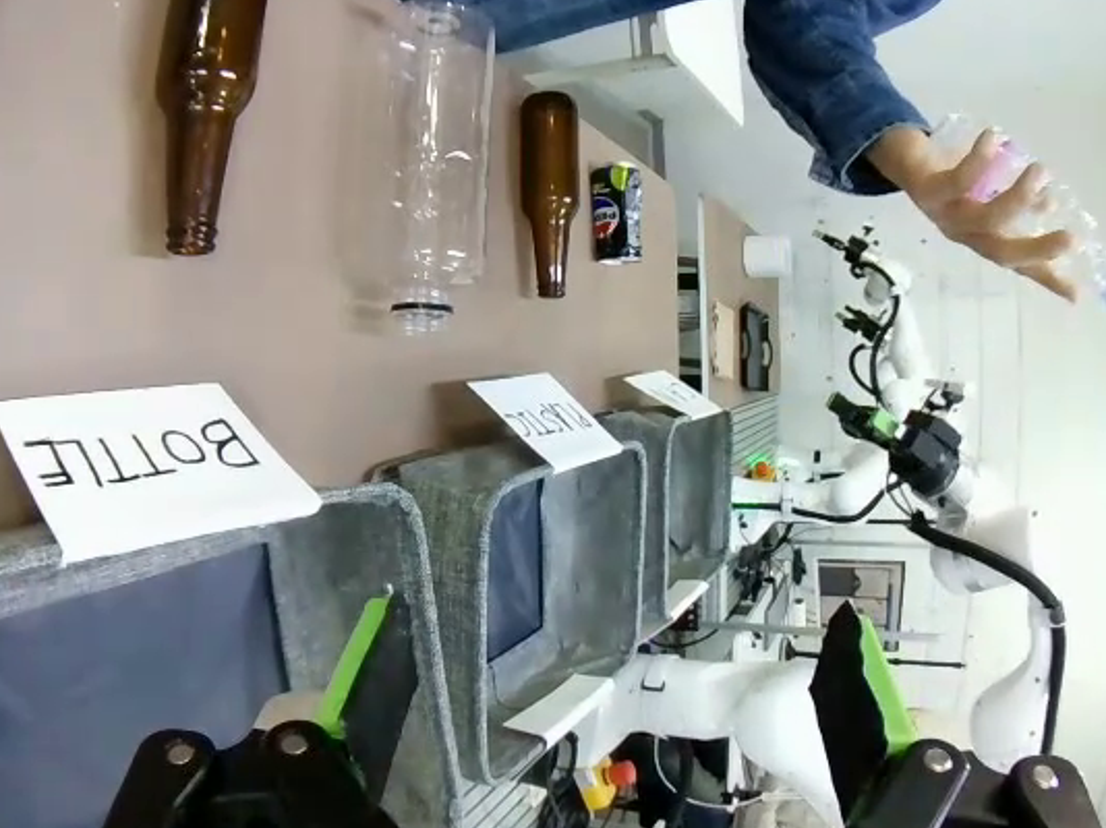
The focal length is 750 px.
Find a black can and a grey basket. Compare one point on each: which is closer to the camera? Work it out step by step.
Black can: at (616, 185), depth: about 80.1 cm
Grey basket: at (336, 557), depth: about 42.5 cm
Compare the depths: 42.5 < 80.1
Closer to the camera: grey basket
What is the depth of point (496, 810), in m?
0.922
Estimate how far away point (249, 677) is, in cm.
39.8
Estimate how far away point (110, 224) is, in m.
0.313
